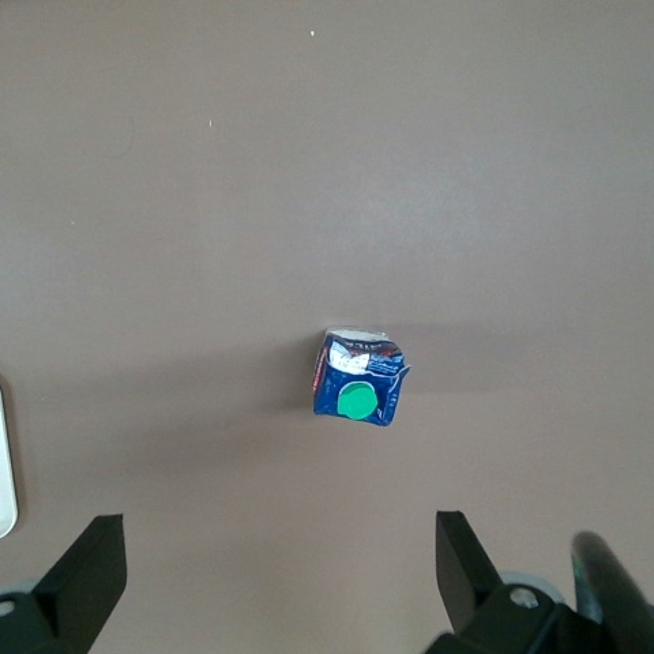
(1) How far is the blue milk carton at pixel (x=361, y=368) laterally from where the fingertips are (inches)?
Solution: right 2.1
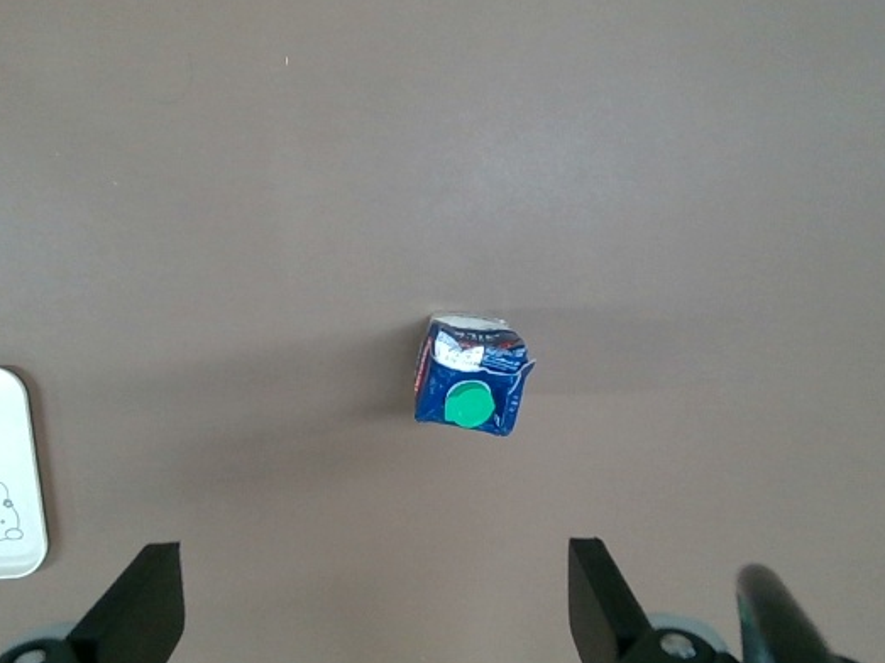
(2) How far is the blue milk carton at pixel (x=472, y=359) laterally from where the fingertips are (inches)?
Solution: right 2.0
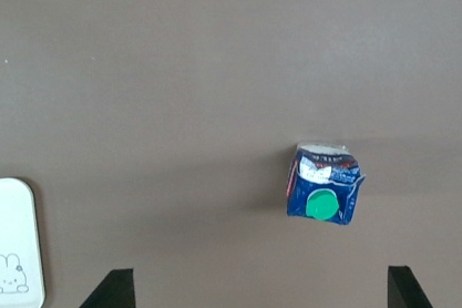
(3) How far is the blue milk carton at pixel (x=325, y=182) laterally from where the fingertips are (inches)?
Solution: right 2.0
